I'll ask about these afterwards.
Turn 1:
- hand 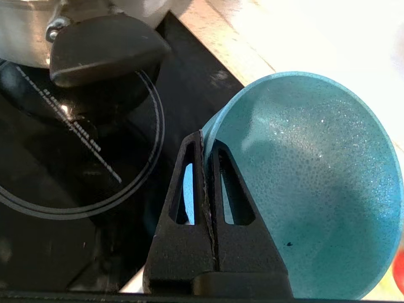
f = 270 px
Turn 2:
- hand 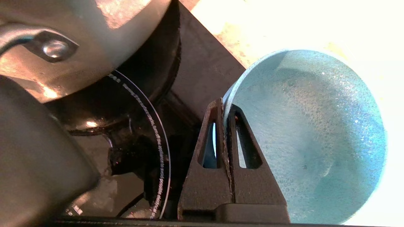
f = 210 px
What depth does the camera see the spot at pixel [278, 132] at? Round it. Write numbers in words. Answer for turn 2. Eight inches
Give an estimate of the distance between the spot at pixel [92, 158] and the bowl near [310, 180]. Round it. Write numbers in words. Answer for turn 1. Eight inches
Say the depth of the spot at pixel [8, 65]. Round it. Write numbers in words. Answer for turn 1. Eleven inches
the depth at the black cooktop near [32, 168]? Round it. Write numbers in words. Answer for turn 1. Ten inches
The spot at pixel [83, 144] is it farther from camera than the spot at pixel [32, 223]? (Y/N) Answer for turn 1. Y
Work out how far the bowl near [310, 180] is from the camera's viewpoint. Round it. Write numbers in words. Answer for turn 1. Nine inches
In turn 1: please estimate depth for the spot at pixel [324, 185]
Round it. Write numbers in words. Nine inches
